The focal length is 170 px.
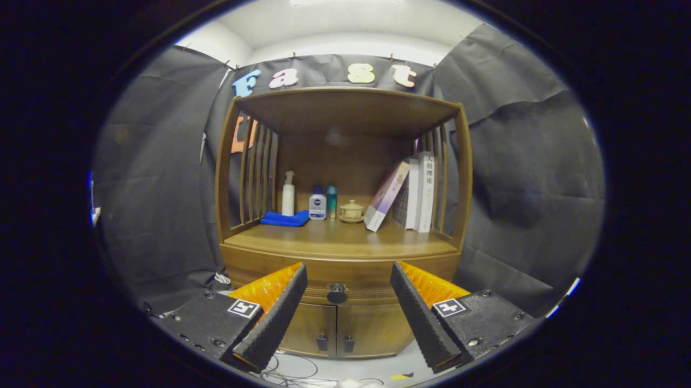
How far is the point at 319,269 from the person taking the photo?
0.30m

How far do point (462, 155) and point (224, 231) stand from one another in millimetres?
567

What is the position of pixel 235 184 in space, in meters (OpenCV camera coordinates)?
(-0.725, -0.091, 0.916)

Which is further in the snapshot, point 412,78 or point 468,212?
point 412,78

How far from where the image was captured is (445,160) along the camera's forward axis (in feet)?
1.30

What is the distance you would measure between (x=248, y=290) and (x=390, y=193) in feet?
1.46

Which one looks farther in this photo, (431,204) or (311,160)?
(311,160)

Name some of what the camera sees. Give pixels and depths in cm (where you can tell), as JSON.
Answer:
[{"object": "side slats", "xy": [440, 178]}, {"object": "closed drawer", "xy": [345, 277], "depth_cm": 30.6}, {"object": "counter", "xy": [340, 240], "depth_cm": 40.7}]

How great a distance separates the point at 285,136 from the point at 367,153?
13.29 inches

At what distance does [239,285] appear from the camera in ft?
0.99

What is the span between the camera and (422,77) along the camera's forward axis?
103.7cm

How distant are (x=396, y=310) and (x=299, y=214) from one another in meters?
0.46

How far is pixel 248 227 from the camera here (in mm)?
421

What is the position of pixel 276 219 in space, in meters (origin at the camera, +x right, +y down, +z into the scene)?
(-0.232, 0.081, 0.505)

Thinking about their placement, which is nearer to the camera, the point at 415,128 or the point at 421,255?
the point at 421,255

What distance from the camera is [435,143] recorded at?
1.469 feet

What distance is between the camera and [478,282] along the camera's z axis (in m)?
0.62

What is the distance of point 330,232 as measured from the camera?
1.528 feet
